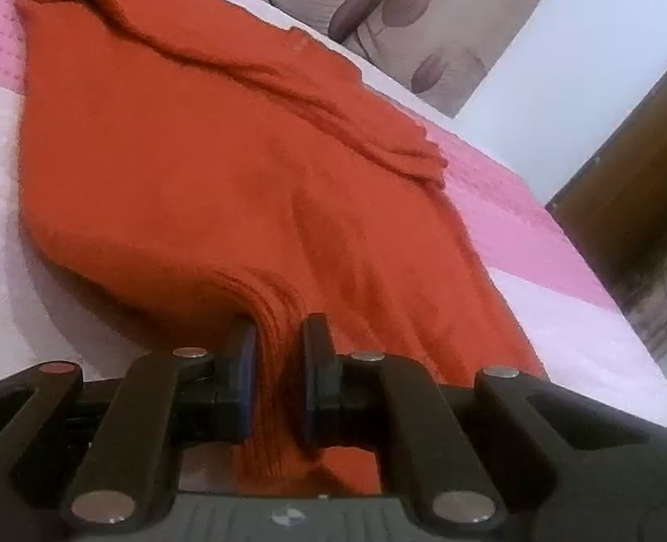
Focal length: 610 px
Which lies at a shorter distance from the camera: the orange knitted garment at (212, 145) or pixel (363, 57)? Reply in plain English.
Of the orange knitted garment at (212, 145) and pixel (363, 57), nearest the camera position is the orange knitted garment at (212, 145).
